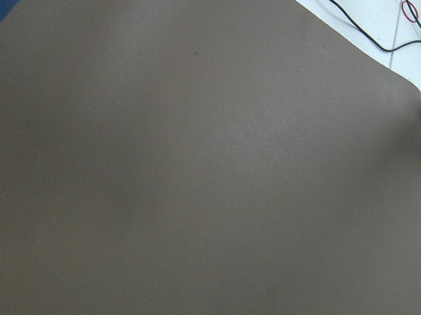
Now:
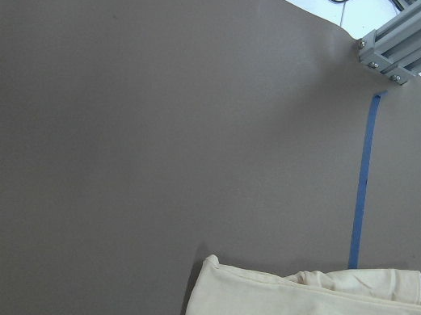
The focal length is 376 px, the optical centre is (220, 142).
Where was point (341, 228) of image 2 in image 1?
[414, 310]
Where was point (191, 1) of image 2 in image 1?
[271, 42]
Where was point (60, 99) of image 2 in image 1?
[134, 143]
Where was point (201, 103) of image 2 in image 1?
[279, 158]
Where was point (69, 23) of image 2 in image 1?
[148, 54]
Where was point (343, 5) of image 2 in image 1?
[391, 54]
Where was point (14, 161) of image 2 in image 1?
[80, 215]
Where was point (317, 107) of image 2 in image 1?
[390, 169]
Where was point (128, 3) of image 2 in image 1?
[209, 38]
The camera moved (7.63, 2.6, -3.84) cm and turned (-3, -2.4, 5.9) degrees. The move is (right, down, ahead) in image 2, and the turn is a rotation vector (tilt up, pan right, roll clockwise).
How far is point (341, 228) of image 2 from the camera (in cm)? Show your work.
Same point in image 1: (414, 310)
Lens distortion: small
With the camera's turn undone = (414, 310) rotated by (3, 2.4, -5.9) degrees = (446, 269)
Disparity in x = 446 − 341 = 105 px
Pixels from centre = 446 − 220 = 226 px
Depth = (focal length × move right − pixels from centre × move ahead) / disparity = (376 × 7.63 − 226 × (-3.84)) / 105 = (2868.88 − (-867.84)) / 105 = 3736.72 / 105 = 35.6 cm
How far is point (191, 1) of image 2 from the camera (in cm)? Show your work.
Same point in image 1: (271, 42)
Lens distortion: small
With the camera's turn undone = (271, 42) rotated by (3, 2.4, -5.9) degrees = (276, 14)
Disparity in x = 276 − 191 = 85 px
Pixels from centre = 276 − 220 = 56 px
Depth = (focal length × move right − pixels from centre × move ahead) / disparity = (376 × 7.63 − 56 × (-3.84)) / 85 = (2868.88 − (-215.04)) / 85 = 3083.92 / 85 = 36.3 cm
